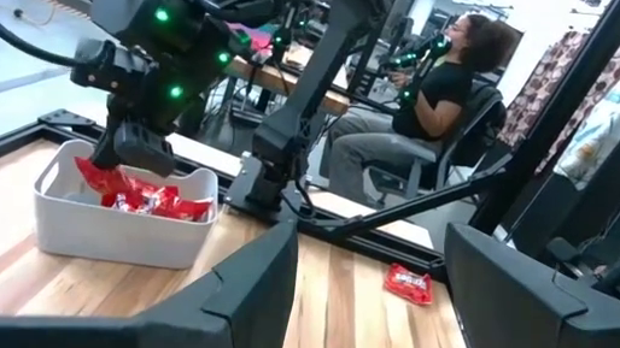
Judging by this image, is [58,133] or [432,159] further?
[432,159]

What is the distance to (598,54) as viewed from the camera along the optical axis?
513 millimetres

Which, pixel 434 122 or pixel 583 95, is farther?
pixel 434 122

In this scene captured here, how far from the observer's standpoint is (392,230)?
0.79 metres

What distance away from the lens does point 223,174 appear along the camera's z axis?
0.74 metres

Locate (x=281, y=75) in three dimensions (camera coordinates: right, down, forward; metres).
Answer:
(-0.112, -0.402, 1.603)

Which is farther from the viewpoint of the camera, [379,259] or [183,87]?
[379,259]

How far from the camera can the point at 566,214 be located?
2223 millimetres

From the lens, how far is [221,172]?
0.74 metres

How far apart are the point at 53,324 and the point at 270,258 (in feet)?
0.15

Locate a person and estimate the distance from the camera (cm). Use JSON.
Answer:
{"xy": [446, 75], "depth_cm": 180.1}

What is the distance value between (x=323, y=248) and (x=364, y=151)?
1323 mm

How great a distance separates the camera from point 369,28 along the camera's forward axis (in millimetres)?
586

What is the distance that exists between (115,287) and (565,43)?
12.718 feet

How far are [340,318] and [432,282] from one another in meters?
0.24

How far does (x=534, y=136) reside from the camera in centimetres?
57.0

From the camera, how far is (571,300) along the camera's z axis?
0.06m

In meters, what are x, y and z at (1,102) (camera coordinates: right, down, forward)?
(-1.712, -0.397, 2.300)
